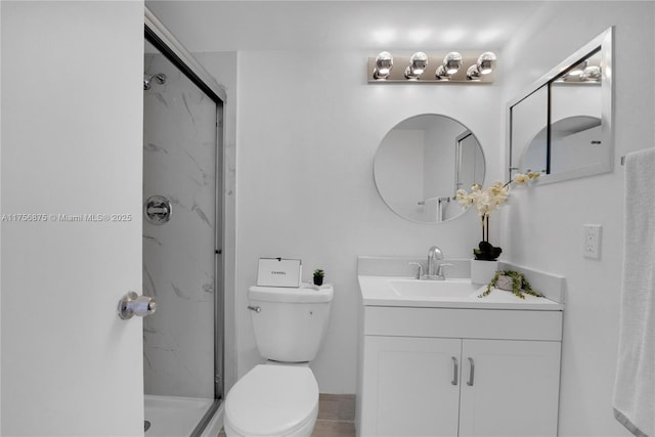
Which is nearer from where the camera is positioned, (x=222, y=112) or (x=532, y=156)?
(x=532, y=156)

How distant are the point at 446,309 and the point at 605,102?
91 centimetres

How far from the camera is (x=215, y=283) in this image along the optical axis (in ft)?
6.09

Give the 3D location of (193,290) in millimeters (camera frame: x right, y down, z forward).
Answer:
(-744, 399, 1805)

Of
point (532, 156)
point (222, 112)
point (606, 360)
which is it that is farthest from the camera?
point (222, 112)

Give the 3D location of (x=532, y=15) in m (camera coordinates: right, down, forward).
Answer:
(0.98, -0.97, 1.55)

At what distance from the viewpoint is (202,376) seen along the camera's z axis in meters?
1.83

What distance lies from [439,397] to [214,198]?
1.48m

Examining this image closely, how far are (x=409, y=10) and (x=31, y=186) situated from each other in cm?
163

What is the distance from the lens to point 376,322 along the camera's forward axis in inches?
51.9

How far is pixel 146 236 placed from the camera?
179 centimetres

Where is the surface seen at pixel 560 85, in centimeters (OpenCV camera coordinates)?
(96, -55, 134)

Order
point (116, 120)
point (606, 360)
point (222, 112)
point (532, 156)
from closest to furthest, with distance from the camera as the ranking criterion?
point (116, 120), point (606, 360), point (532, 156), point (222, 112)

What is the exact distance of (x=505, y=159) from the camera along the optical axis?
182 cm

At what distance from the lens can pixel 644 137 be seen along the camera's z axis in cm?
95

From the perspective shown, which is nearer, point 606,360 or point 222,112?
point 606,360

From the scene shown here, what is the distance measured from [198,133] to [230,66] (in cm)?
47

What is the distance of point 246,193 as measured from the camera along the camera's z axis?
192 cm

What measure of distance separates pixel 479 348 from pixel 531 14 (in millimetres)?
1564

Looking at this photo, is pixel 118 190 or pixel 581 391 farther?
pixel 581 391

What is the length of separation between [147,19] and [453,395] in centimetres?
180

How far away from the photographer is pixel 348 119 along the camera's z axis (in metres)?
1.90

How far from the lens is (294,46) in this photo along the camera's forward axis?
73.3 inches
